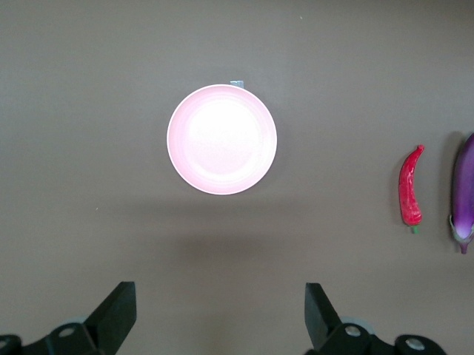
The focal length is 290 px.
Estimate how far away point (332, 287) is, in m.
0.599
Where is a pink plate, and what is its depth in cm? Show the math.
Position in the image: (221, 129)
Opposite edges: (222, 84), (222, 194)
Size in the image = 194 − 84 = 110 px
Physical size ≈ 20.0 cm
Depth = focal length × physical size / size in the image = 290 × 20.0 / 110 = 52.7 cm
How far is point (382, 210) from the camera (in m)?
0.582
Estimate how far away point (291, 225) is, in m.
0.576
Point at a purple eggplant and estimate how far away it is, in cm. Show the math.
Position in the image: (461, 220)
Opposite edges: (461, 148), (461, 252)
Size in the image = 252 − 148 = 104 px
Physical size ≈ 21.7 cm
Depth = focal length × physical size / size in the image = 290 × 21.7 / 104 = 60.5 cm
